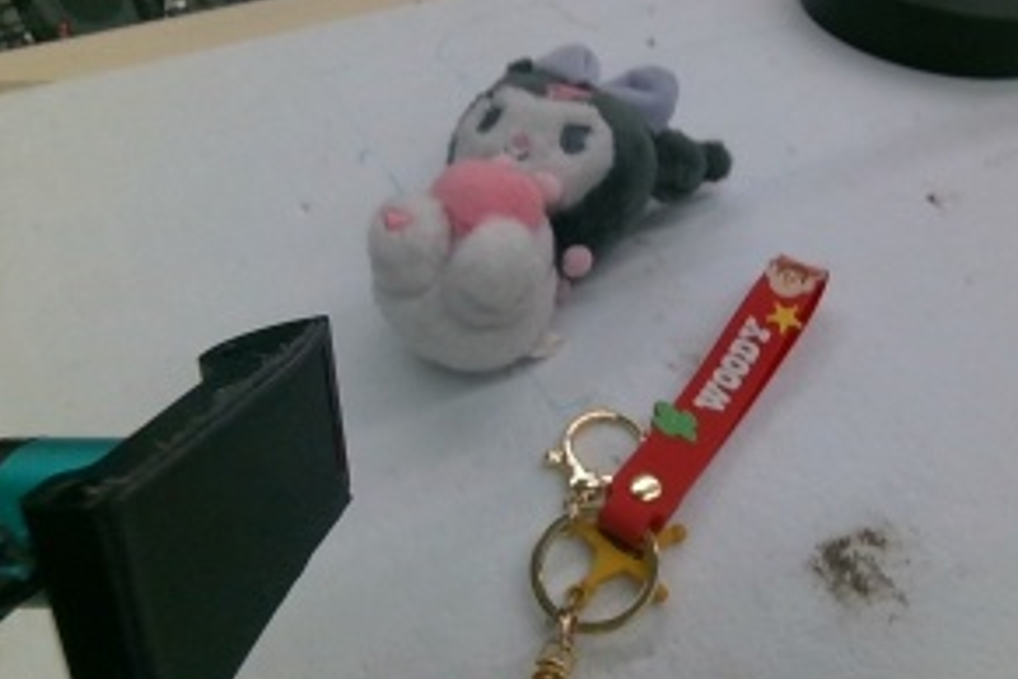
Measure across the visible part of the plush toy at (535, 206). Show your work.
True size: about 5.9 cm
Edge pixels: (455, 126), (594, 265)
Apparent size = sqrt((594 - 455)^2 + (265 - 126)^2) = 197 px
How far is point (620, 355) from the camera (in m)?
0.228
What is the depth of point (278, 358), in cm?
8.0
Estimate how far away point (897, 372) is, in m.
0.227
